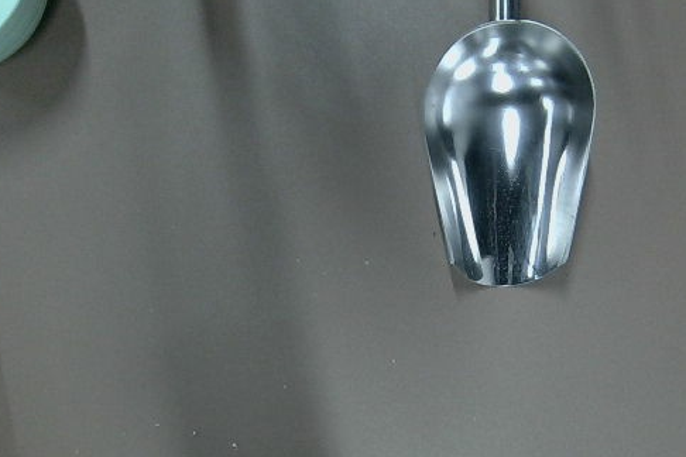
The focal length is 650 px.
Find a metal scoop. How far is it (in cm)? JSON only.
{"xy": [508, 109], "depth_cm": 37.4}
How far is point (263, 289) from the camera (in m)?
0.413
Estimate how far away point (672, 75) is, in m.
0.402
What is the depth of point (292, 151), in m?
0.413
